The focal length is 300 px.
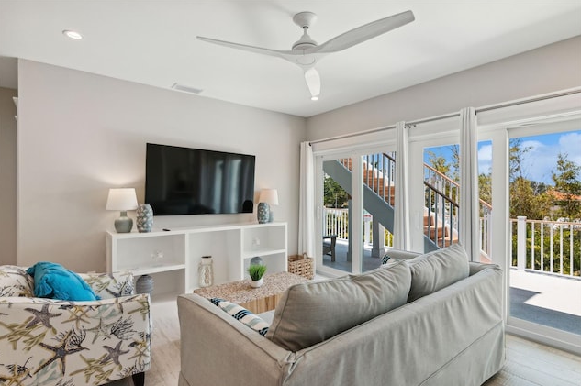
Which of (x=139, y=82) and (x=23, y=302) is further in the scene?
(x=139, y=82)

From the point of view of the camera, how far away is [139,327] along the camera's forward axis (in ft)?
6.05

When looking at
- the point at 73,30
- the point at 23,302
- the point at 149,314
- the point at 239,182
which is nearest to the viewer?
the point at 23,302

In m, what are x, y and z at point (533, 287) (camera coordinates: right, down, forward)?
(2.28, 0.89, 2.84)

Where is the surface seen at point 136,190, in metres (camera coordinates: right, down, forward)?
(-1.79, -0.03, 3.48)

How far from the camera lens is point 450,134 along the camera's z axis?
3259mm

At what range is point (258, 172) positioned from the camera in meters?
4.49

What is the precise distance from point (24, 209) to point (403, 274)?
342cm

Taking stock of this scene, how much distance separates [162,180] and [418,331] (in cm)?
310

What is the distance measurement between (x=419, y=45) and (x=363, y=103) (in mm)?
1551

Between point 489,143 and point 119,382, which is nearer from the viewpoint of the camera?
point 119,382

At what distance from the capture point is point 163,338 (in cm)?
259

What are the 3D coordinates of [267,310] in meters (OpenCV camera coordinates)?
(-0.19, 0.96, 2.46)

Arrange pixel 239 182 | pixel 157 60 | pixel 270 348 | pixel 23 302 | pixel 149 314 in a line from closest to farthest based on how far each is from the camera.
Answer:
pixel 270 348 → pixel 23 302 → pixel 149 314 → pixel 157 60 → pixel 239 182

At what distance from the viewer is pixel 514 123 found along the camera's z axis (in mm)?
2741

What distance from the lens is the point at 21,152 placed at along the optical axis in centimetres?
285

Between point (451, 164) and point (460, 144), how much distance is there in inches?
14.2

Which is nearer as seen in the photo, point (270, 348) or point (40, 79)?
point (270, 348)

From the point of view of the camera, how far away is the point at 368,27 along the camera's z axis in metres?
1.76

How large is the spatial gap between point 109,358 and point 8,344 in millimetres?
485

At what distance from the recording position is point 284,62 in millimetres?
2890

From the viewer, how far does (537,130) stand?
8.90ft

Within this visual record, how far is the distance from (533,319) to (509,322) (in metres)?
0.19
